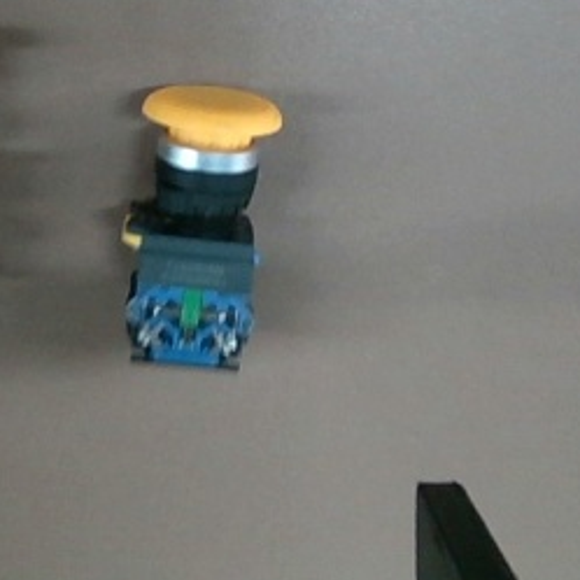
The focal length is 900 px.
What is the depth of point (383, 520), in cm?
31.1
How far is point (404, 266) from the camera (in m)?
0.29
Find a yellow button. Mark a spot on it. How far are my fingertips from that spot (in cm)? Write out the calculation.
Where the fingertips would meet: at (151, 501), depth ≈ 16.4 cm
Yellow button: at (208, 117), depth ≈ 24.5 cm
Ahead = object depth - fingertip depth = 24.5 - 16.4 = 8.1 cm
Right of the fingertips ≈ 1.0 cm
Down from the fingertips ≈ -7.5 cm
Straight-line distance = sqrt(ahead^2 + right^2 + down^2) = sqrt(8.1^2 + 1.0^2 + (-7.5)^2) = 11.1 cm
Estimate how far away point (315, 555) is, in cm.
31.4
